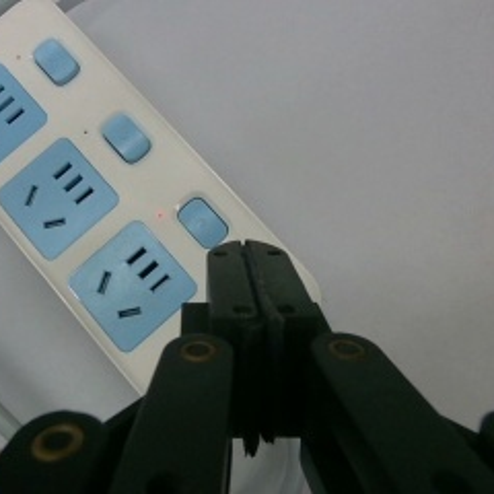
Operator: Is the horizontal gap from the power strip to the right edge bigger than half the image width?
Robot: Yes
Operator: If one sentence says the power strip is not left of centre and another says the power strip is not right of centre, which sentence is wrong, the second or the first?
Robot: The first
